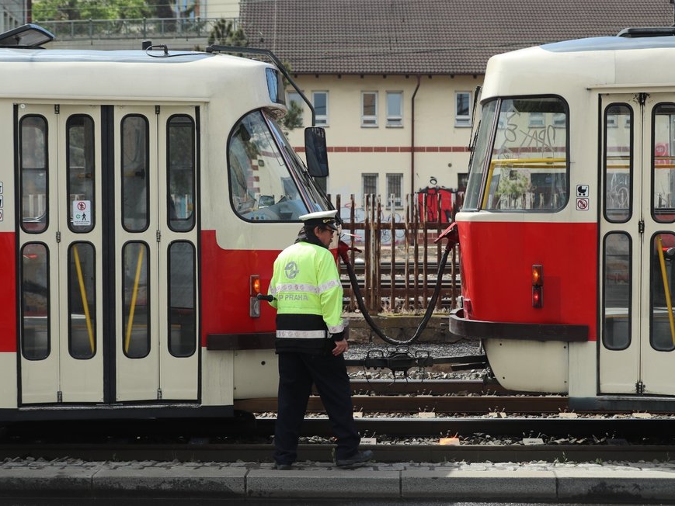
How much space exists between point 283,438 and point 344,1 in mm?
36567

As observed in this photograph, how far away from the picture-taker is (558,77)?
291 inches

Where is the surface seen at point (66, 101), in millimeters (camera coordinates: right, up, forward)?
(-2106, 1179, 7322)

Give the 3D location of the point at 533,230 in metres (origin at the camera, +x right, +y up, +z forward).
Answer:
(1.53, 0.17, 7.40)

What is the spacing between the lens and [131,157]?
7394 mm

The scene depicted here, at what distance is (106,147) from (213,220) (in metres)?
1.01

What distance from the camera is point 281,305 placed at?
696 centimetres

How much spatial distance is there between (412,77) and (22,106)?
104 ft

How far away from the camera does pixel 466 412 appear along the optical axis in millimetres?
8982

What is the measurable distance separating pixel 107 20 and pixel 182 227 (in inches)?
1064

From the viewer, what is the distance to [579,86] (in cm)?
734

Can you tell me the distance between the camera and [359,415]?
889cm

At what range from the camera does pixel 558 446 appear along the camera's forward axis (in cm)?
748

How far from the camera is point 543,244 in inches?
291

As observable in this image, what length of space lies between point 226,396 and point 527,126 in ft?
10.5

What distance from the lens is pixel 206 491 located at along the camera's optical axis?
687 centimetres

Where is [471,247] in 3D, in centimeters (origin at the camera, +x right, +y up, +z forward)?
(108, 4, 762)

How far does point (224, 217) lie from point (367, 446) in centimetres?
215
